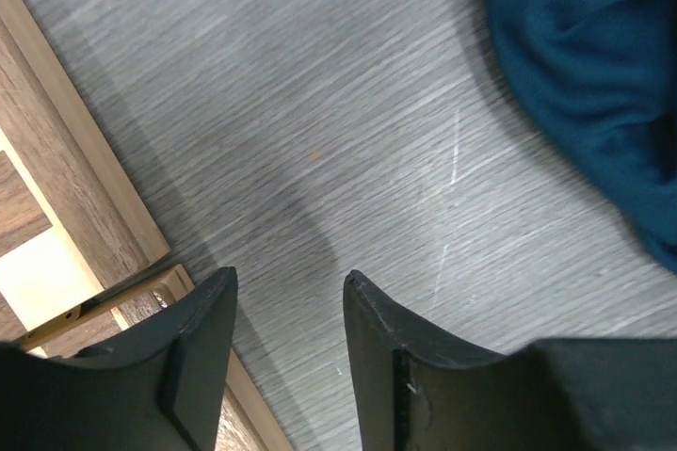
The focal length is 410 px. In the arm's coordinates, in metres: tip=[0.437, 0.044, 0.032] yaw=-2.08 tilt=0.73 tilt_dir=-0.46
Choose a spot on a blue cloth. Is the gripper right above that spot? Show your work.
Blue cloth: pixel (598, 56)
Spot straight below the gripper: (289, 267)
Gap right in the image ~ 0.097 m
Gap up in the image ~ 0.075 m
Image right, in the arm's axes = (cos(yaw), sin(yaw)) = (cos(-2.08), sin(-2.08)) = (-0.487, -0.873)
Image up, in the arm's axes = (-sin(yaw), cos(yaw)) = (0.873, -0.487)
Move = gap right * image right + gap up * image up = 0.097 * (-0.487, -0.873) + 0.075 * (0.873, -0.487) = (0.018, -0.121) m
Goal = tip + move = (0.437, 0.044) + (0.018, -0.121) = (0.455, -0.077) m
Distance to move = sqrt(0.018**2 + (-0.121)**2) = 0.122 m
Lined up (within 0.02 m)? 0.122 >= 0.02, so no
